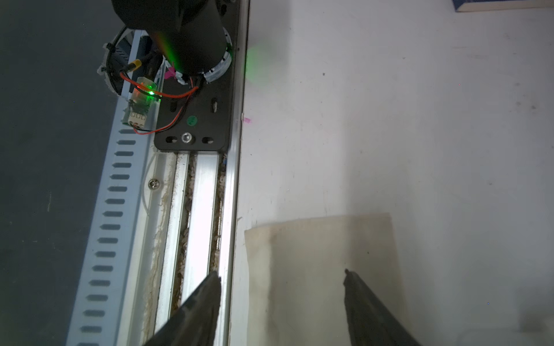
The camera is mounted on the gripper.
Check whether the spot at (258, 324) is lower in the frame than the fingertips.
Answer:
Yes
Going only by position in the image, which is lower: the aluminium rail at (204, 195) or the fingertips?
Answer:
The fingertips
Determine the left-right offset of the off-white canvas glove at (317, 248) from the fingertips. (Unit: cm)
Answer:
3.2 cm right
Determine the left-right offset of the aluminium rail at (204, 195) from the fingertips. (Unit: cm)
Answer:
7.2 cm left
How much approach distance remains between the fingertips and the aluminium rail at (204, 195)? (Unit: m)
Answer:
Roughly 0.092 m
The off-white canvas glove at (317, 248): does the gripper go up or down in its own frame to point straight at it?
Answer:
Down
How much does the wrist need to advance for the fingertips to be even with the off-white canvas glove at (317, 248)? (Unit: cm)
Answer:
Roughly 5.7 cm
